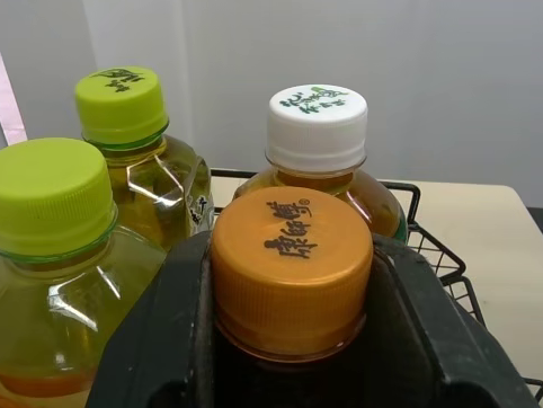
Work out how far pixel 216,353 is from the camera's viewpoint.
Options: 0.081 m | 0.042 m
0.081 m
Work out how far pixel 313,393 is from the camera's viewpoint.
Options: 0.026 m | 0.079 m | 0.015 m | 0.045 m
0.079 m
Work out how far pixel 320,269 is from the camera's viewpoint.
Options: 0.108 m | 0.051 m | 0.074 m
0.074 m
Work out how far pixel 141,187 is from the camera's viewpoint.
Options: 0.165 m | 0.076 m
0.165 m
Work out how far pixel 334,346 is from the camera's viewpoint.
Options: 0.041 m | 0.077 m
0.077 m
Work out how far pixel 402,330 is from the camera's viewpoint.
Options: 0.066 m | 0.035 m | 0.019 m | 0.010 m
0.066 m
